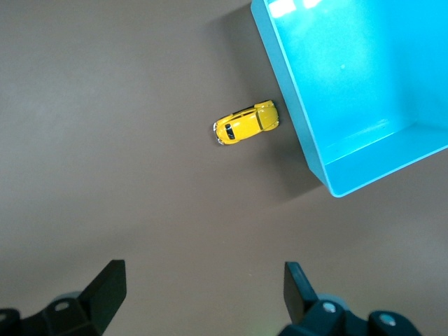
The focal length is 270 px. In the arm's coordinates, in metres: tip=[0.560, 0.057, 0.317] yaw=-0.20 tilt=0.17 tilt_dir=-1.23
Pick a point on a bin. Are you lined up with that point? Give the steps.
Bin: pixel (297, 105)
Going straight down, the gripper lands at: (201, 155)
Gap right in the image ≈ 0.138 m
Gap up in the image ≈ 0.087 m
Image right, in the arm's axes = (cos(yaw), sin(yaw)) = (cos(-0.20), sin(-0.20)) = (0.980, -0.199)
Image up, in the arm's axes = (-sin(yaw), cos(yaw)) = (0.199, 0.980)
Move = gap right × image right + gap up × image up = 0.138 × (0.980, -0.199) + 0.087 × (0.199, 0.980) = (0.153, 0.058) m
Goal = tip + move = (0.560, 0.057) + (0.153, 0.058) = (0.713, 0.115) m
Distance to move = √(0.153² + 0.058²) = 0.164 m
Lined up (within 0.02 m)? 0.164 ≥ 0.02, so no
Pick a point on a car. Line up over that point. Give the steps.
Car: pixel (245, 122)
Going straight down, the gripper lands at: (201, 155)
Gap right in the image ≈ 0.072 m
Gap up in the image ≈ 0.059 m
Image right, in the arm's axes = (cos(yaw), sin(yaw)) = (cos(-0.20), sin(-0.20)) = (0.980, -0.199)
Image up, in the arm's axes = (-sin(yaw), cos(yaw)) = (0.199, 0.980)
Move = gap right × image right + gap up × image up = 0.072 × (0.980, -0.199) + 0.059 × (0.199, 0.980) = (0.082, 0.043) m
Goal = tip + move = (0.560, 0.057) + (0.082, 0.043) = (0.642, 0.100) m
Distance to move = √(0.082² + 0.043²) = 0.093 m
Lined up before the move (within 0.02 m)? 0.093 ≥ 0.02, so no
